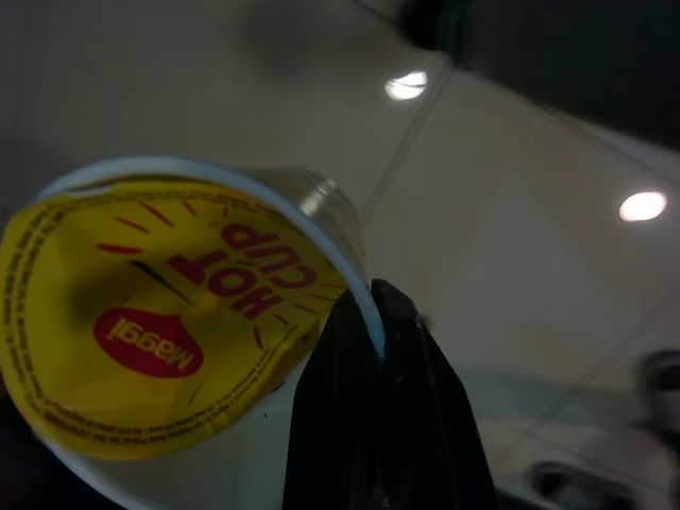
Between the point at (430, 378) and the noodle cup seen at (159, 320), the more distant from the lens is the noodle cup seen at (159, 320).
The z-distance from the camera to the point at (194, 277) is 11.5 centimetres.
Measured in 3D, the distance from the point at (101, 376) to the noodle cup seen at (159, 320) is 1.8 centimetres.
